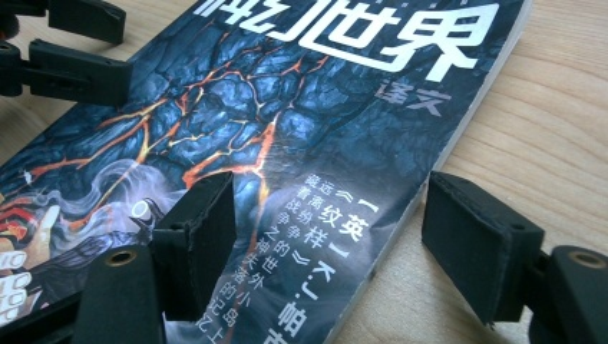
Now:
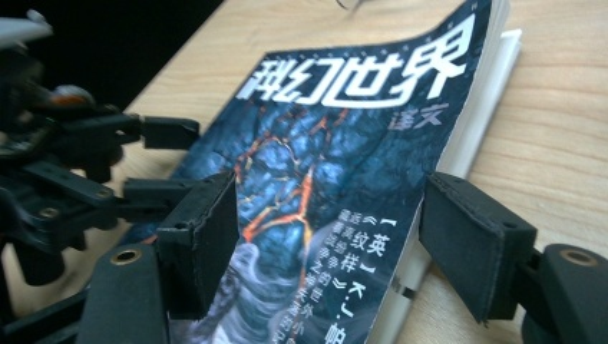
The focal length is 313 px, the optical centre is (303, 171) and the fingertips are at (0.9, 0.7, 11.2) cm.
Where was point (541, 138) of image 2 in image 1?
[520, 131]
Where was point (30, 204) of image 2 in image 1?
out of view
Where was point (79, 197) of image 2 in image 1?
out of view
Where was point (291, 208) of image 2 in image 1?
[247, 158]
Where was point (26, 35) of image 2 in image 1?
out of view
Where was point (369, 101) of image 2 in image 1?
[355, 54]
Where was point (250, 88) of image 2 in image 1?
[213, 6]
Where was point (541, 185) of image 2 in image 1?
[512, 179]
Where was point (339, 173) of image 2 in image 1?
[310, 129]
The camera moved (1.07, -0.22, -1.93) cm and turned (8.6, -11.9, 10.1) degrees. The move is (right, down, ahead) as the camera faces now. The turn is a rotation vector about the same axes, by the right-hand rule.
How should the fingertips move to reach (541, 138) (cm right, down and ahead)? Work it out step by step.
In image 1: (520, 131)
Lens distortion: small
With the camera's turn undone = (520, 131) rotated by (-8.6, 11.9, -10.1) degrees = (619, 125)
Disparity in x = 619 - 541 = 78 px
Pixels from centre = 619 - 303 = 316 px
Depth = (focal length × move right - pixels from centre × move ahead) / disparity = (313 × 1.07 - 316 × (-1.93)) / 78 = (334.91 - (-609.88)) / 78 = 944.79 / 78 = 12.1 cm
Right of the camera = (x - centre x) × depth / focal length = (541 - 303) × 12.1 / 313 = 9.2 cm
Down from the camera = (y - centre y) × depth / focal length = (138 - 171) × 12.1 / 313 = -1.3 cm
From the fingertips = (right, down, depth) - fingertips = (9.2, -1.3, 12.1) - (0.9, 0.7, 11.2) = (8.3, -2.0, 0.9) cm
If I closed now, would that point be between the fingertips? no
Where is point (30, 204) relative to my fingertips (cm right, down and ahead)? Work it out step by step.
In image 1: out of view, so can't triangulate
Estimated depth ≈ 13.4 cm
Right of the camera = (x - centre x) × depth / focal length = (30 - 303) × 13.4 / 313 = -11.7 cm
Down from the camera = (y - centre y) × depth / focal length = (204 - 171) × 13.4 / 313 = 1.4 cm
From the fingertips = (right, down, depth) - fingertips = (-11.7, 1.4, 13.4) - (0.9, 0.7, 11.2) = (-12.6, 0.7, 2.2) cm
If I closed now, would that point be between the fingertips? no
